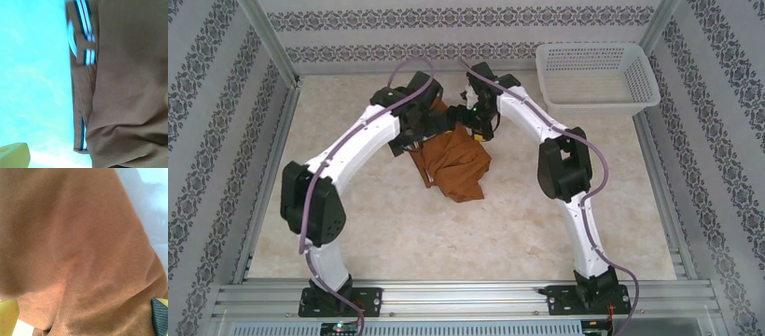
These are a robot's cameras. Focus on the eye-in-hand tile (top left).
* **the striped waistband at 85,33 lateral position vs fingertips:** Left by 3.2 centimeters.
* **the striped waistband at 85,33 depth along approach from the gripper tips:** 18.1 centimeters.
